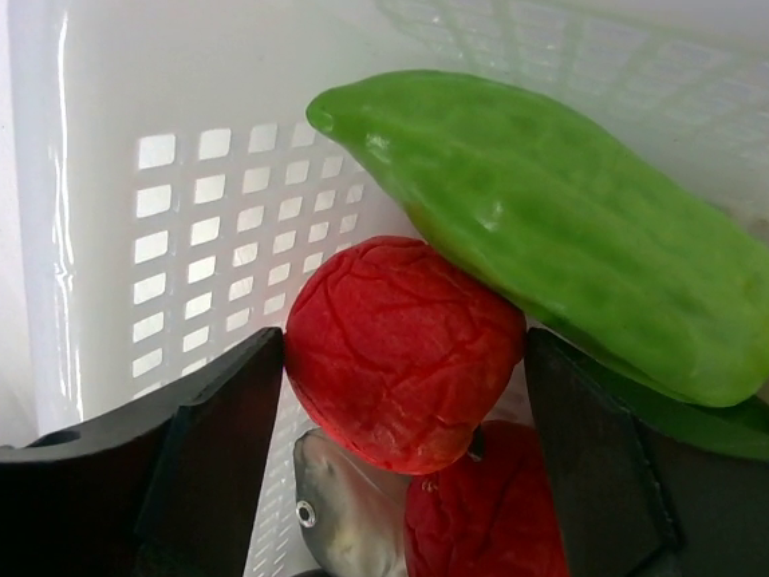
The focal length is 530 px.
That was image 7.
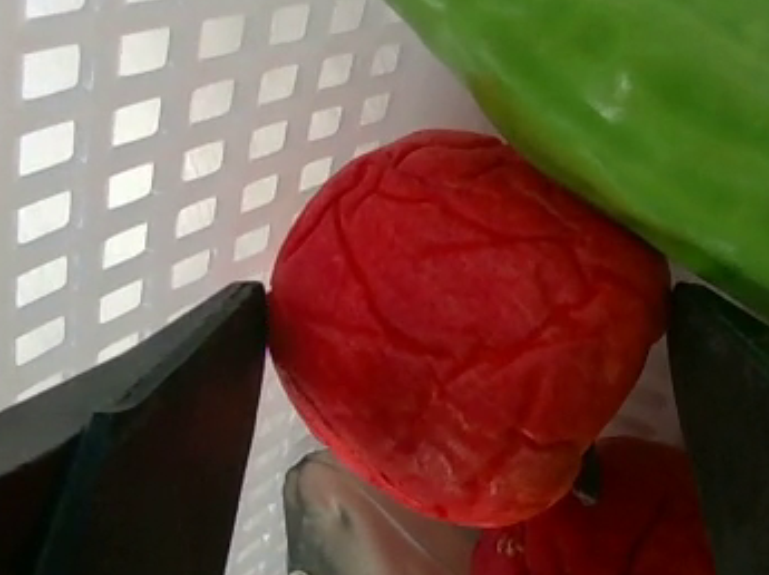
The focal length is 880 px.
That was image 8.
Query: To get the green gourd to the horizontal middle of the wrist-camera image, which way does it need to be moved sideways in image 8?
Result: left
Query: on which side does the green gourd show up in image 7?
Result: right
